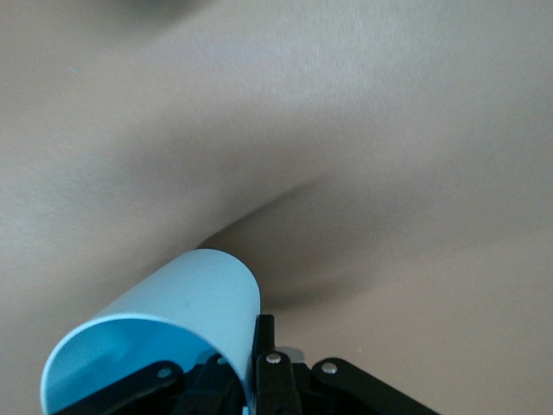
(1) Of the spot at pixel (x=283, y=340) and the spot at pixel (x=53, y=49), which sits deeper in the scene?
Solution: The spot at pixel (x=283, y=340).
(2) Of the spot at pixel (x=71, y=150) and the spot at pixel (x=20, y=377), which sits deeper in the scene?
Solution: The spot at pixel (x=20, y=377).
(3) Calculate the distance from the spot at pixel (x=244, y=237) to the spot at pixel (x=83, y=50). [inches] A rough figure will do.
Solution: About 5 in.
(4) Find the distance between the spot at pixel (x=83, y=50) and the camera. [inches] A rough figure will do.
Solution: About 7 in.
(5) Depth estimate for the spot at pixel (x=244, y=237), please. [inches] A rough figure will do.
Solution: About 8 in.
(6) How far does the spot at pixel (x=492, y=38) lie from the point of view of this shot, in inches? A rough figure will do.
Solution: About 6 in.
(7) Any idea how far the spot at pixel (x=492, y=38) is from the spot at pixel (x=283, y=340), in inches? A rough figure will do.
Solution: About 8 in.
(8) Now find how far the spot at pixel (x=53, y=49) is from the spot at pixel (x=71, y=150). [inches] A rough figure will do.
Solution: About 2 in.
